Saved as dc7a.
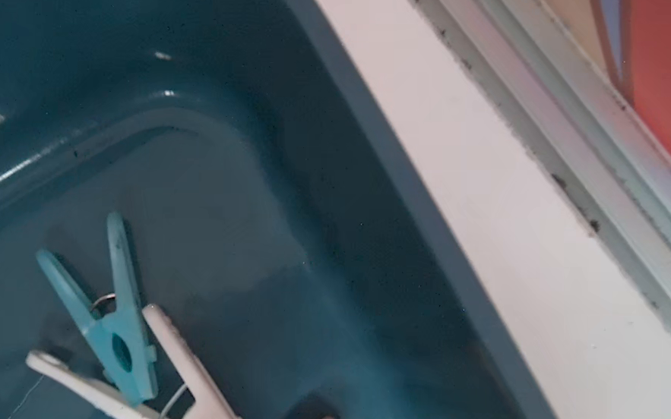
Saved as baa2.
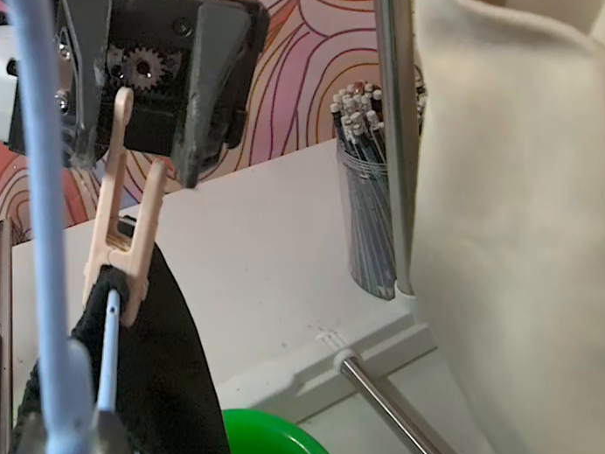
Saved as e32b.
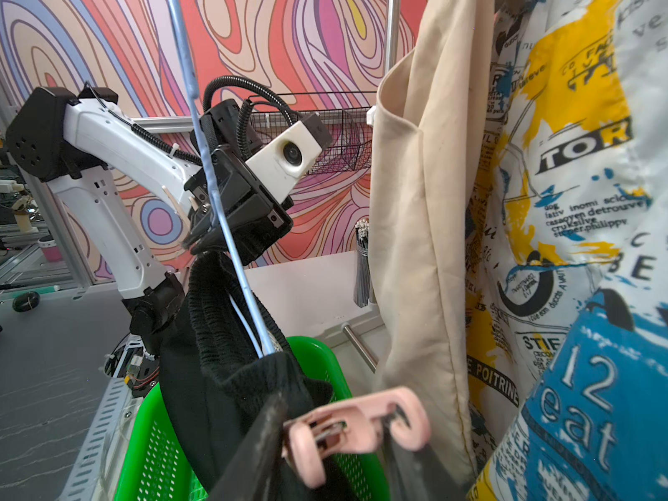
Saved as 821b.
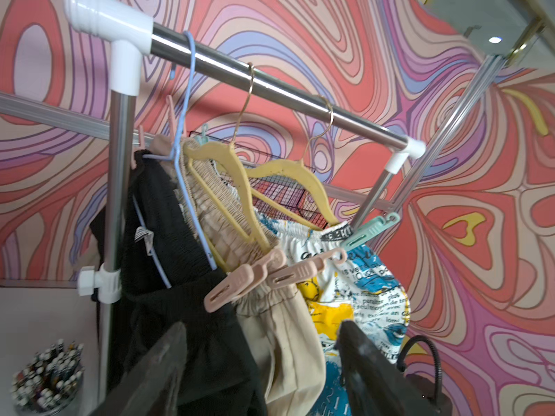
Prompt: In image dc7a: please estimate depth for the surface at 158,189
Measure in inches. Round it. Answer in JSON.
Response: {"estimate_in": 6}

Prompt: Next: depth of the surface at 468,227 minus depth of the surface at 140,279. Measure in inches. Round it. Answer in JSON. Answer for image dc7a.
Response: {"estimate_in": 1}

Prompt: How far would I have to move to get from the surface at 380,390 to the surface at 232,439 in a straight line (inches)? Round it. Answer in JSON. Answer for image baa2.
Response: {"estimate_in": 6}

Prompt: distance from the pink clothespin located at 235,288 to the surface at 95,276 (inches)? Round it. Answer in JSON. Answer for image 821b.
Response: {"estimate_in": 8}

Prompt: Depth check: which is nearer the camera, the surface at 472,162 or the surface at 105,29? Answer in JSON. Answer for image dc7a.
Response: {"estimate": "surface at 105,29"}

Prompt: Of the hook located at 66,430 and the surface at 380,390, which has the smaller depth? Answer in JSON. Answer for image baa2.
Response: {"estimate": "hook located at 66,430"}

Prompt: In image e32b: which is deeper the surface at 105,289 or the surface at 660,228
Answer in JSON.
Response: {"estimate": "surface at 105,289"}

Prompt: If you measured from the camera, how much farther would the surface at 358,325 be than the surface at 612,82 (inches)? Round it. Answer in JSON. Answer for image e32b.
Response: {"estimate_in": 18}

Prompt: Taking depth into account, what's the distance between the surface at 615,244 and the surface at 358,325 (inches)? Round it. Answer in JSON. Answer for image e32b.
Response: {"estimate_in": 19}

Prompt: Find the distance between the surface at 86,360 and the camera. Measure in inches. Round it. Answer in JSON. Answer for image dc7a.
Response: {"estimate_in": 6}

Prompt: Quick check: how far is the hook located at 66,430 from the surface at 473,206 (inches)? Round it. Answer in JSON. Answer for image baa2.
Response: {"estimate_in": 5}

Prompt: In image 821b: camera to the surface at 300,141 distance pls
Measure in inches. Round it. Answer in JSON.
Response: {"estimate_in": 27}

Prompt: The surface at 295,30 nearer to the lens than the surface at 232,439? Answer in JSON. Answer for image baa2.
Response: {"estimate": false}

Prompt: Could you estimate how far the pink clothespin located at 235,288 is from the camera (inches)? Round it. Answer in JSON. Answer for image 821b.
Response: {"estimate_in": 7}

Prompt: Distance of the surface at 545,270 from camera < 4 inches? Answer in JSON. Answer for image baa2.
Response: {"estimate": false}

